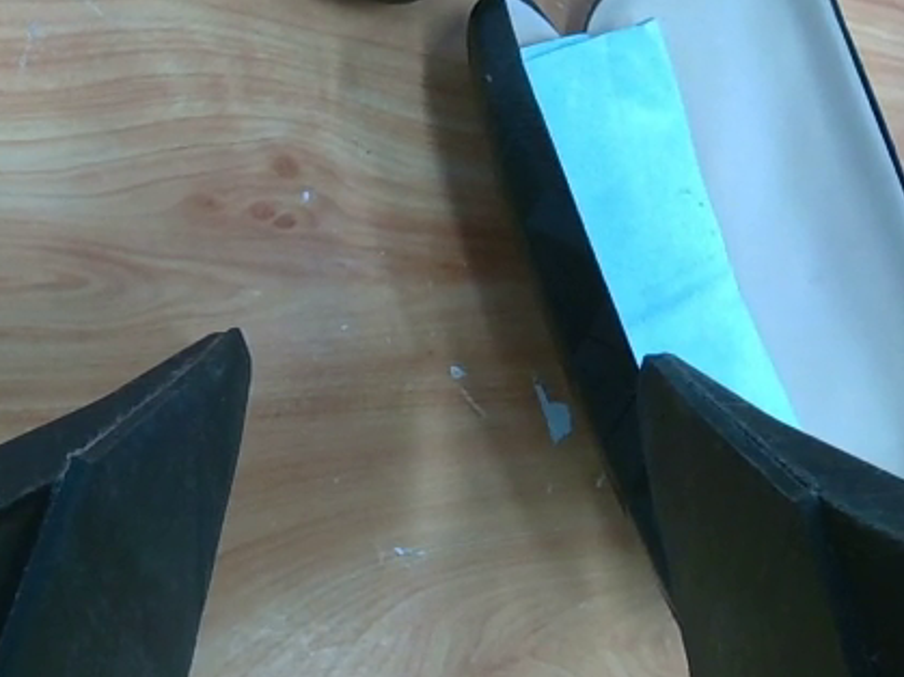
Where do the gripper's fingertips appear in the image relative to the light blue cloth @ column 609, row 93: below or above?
Below
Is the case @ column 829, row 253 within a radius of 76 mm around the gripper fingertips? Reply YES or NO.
NO
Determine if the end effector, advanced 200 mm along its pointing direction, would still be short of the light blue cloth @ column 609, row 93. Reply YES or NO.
NO
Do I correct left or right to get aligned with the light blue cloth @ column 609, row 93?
Right
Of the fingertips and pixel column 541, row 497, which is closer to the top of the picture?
The fingertips
